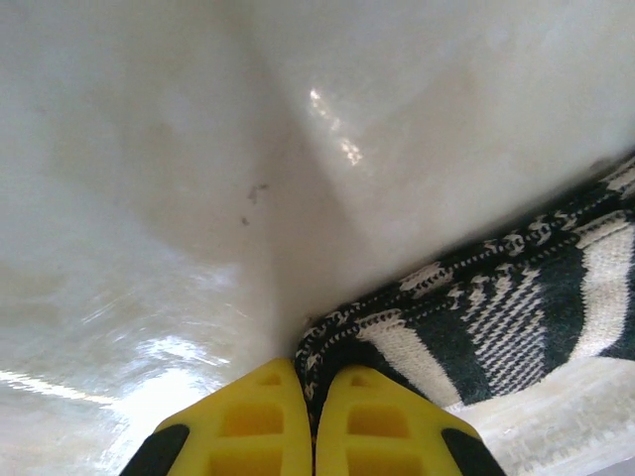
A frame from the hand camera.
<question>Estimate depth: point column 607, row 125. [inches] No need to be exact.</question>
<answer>3 inches.</answer>
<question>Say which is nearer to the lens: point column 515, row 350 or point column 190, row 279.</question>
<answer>Point column 190, row 279.</answer>
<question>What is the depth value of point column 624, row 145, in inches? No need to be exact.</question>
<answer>3 inches.</answer>
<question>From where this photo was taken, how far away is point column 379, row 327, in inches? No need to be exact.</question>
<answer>3 inches.</answer>
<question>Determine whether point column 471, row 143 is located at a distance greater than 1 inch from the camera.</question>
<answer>Yep.</answer>
